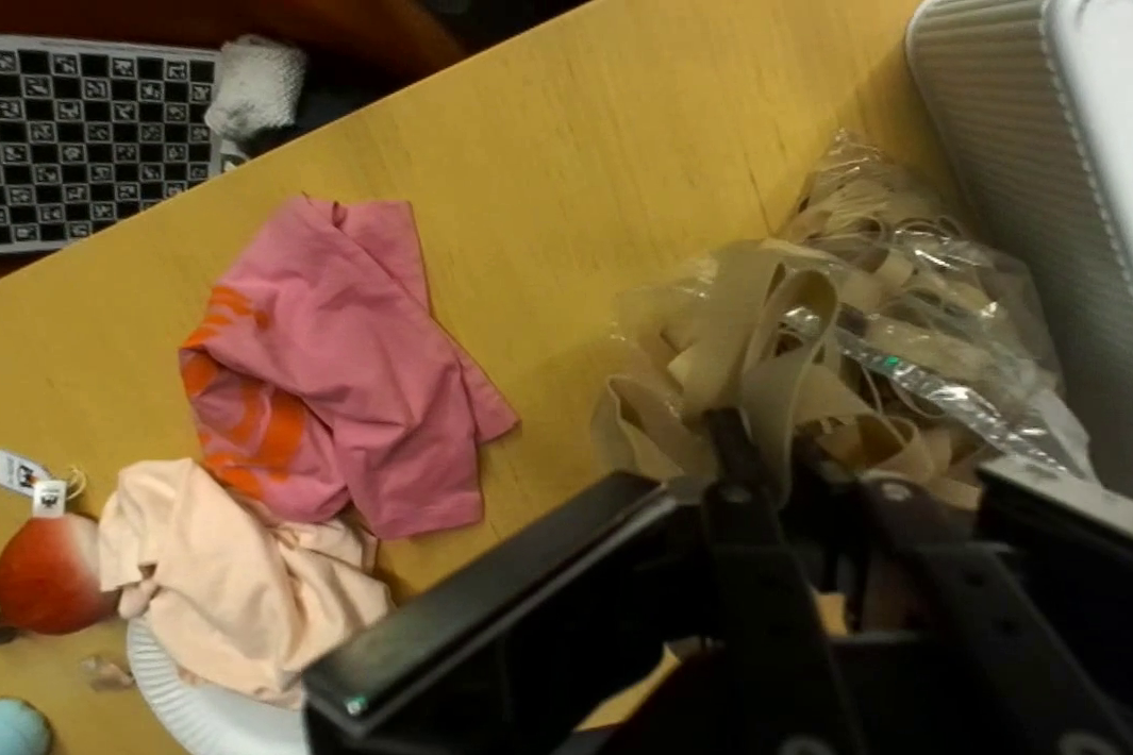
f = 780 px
Compare the depth of the pale cloth @ [253, 593] and the white plate @ [234, 732]; which is closer to the camera? Reply in plain English.
The pale cloth is closer to the camera.
The pink cloth @ [348, 405] — how wide is it in reality, in m? No need to be exact. Reply in plain English.
0.17 m or so.
What distance is the red plush toy from the camera at, in m? No need to be exact. Reply in plain English.
About 0.53 m.
What is the distance between the camera and the pink cloth @ [348, 405], in m? No need to be exact. Reply in plain English.
It's 0.45 m away.
I'd like to know the distance between the pink cloth @ [348, 405] and the pale cloth @ [253, 593]. (in m) No need to be exact. Reply in plain English.
The distance is about 0.14 m.
